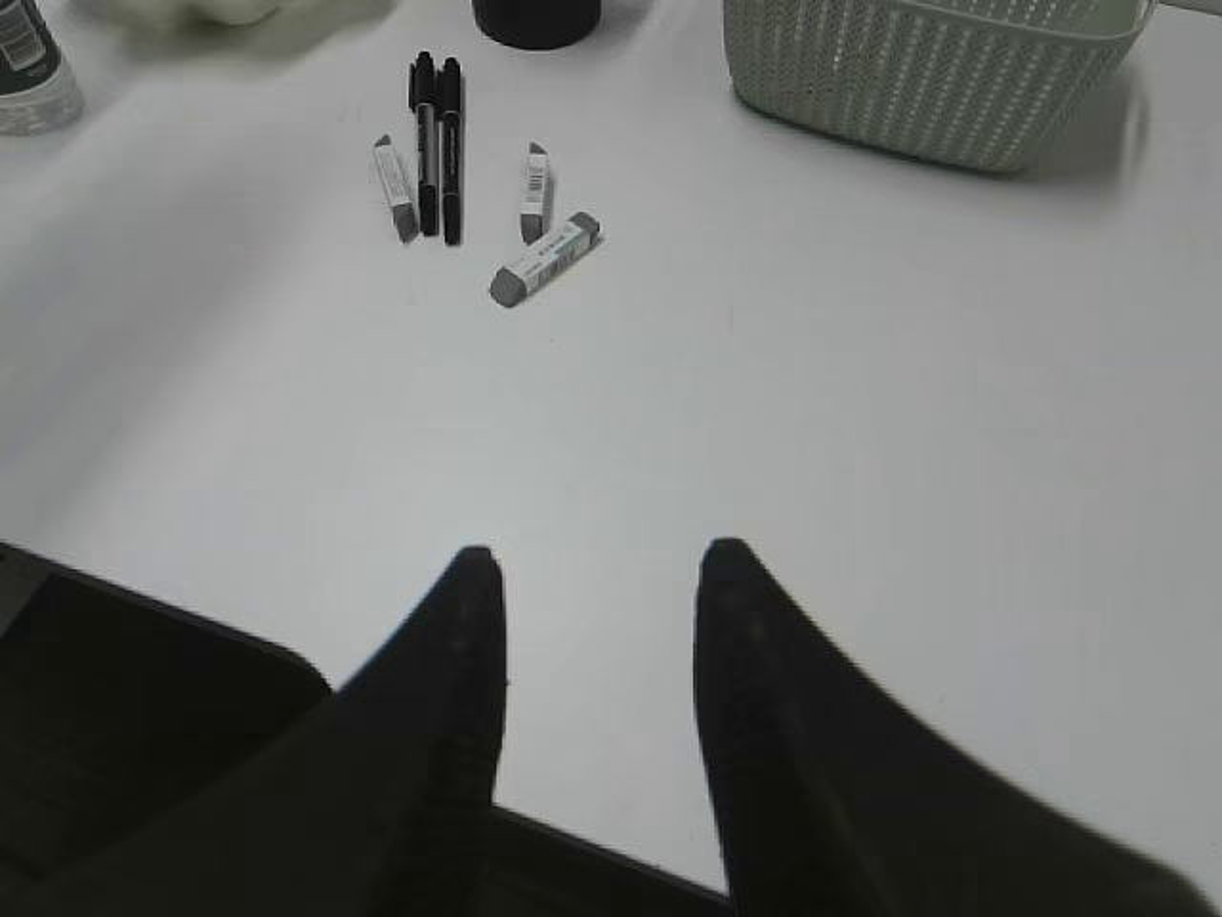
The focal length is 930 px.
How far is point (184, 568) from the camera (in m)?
0.356
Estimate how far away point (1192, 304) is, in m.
0.435
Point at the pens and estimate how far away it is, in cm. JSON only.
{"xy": [451, 148], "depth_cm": 48.1}
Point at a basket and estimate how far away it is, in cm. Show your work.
Pixel: (917, 77)
Edges: (734, 86), (1100, 86)
Span in the image = 1100 - 734 = 366 px
Actual span ≈ 17.5 cm
Depth = focal length × actual span / span in the image = 930 × 17.5 / 366 = 44.5 cm
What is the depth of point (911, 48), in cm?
43.6
